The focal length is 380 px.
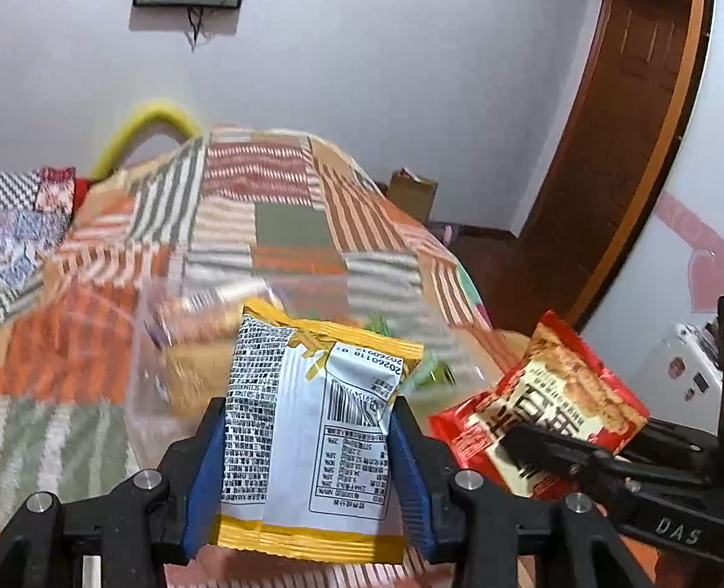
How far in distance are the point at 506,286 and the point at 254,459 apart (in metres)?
2.078

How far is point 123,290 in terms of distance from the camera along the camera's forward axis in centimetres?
34.7

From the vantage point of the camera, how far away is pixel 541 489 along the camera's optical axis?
14.5 cm

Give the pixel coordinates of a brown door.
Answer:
[620,115]

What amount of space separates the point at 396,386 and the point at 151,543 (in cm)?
8.0

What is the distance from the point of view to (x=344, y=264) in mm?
495

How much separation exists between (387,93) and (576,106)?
1244mm

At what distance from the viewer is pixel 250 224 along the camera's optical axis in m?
0.513

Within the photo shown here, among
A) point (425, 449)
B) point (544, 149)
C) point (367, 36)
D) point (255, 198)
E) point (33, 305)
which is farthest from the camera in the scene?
point (544, 149)

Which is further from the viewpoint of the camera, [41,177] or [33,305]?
[41,177]

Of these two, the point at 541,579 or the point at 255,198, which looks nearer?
the point at 541,579

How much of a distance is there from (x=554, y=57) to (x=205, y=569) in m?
2.526

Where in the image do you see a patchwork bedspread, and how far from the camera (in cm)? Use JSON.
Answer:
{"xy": [285, 220], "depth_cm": 54.1}

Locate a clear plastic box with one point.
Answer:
[198,356]

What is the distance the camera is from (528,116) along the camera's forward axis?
6.305 ft

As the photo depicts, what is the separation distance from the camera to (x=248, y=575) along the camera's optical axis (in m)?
0.176

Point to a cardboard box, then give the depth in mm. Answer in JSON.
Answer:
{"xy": [412, 189], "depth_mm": 1570}

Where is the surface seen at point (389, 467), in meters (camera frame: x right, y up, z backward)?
(0.009, -0.050, -0.102)

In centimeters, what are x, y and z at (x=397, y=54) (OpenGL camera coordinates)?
(19.0, 106.2, -145.2)

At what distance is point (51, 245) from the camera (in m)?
0.659

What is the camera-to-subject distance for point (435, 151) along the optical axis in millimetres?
1864
